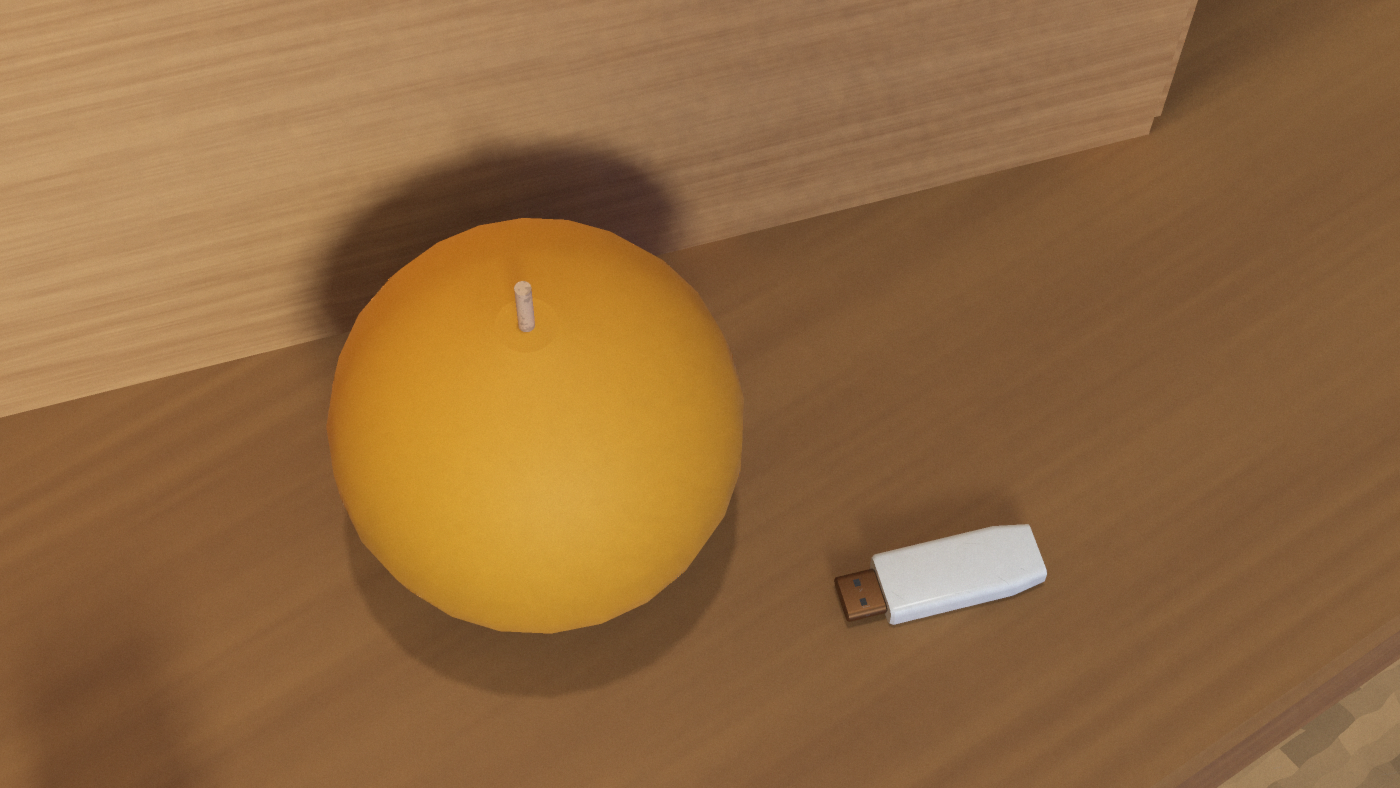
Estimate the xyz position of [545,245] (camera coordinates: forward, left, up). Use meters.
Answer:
(0.335, 0.024, 0.023)

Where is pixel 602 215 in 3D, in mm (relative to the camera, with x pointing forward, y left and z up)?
(387, 17, 32)

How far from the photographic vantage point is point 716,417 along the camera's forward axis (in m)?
0.334

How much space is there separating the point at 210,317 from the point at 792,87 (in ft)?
0.356

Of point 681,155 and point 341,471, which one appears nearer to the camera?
point 341,471

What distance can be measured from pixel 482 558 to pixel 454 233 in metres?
0.076

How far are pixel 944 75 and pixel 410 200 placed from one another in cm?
9.6

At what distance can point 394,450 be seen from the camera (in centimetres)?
32.4

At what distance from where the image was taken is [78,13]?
30.6 centimetres

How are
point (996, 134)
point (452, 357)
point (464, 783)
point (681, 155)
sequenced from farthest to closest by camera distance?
1. point (996, 134)
2. point (681, 155)
3. point (464, 783)
4. point (452, 357)

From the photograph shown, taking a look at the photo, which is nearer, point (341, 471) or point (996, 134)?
point (341, 471)

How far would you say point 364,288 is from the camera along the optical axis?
1.262 feet

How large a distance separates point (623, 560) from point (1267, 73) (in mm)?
181

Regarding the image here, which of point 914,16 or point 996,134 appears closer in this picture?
point 914,16

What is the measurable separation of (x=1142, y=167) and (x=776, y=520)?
0.342 ft

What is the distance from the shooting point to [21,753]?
354mm

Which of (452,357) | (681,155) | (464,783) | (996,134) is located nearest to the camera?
(452,357)

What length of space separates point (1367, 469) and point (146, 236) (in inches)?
8.42

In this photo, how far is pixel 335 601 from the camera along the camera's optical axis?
1.208 feet

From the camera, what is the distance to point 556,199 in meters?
0.379

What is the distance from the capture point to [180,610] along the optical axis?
0.367 meters

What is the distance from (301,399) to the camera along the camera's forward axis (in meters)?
0.388

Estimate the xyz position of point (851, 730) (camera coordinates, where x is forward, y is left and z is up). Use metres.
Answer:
(0.358, -0.025, -0.055)
